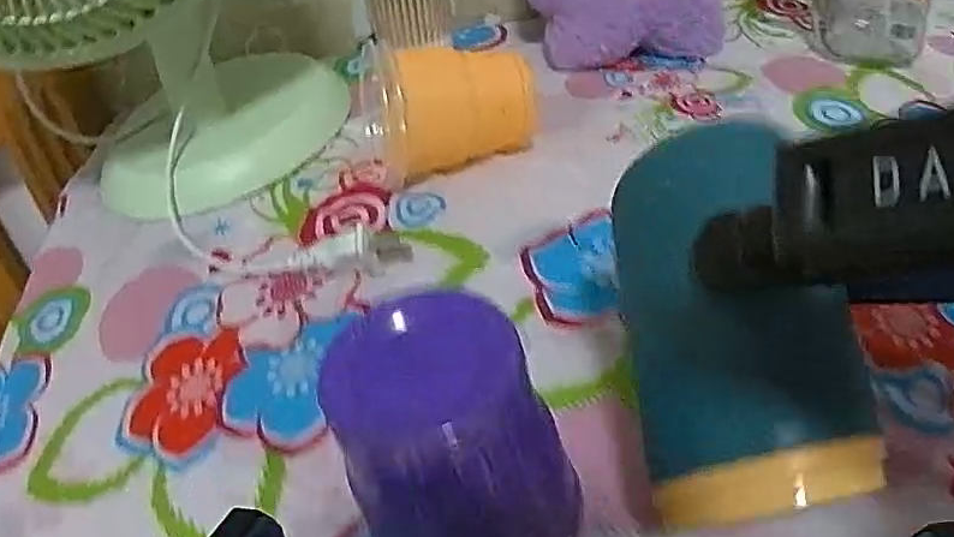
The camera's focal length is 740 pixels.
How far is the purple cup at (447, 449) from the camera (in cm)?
18.9
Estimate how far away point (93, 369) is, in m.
0.285
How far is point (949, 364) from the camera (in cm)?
26.6
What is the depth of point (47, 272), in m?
0.338
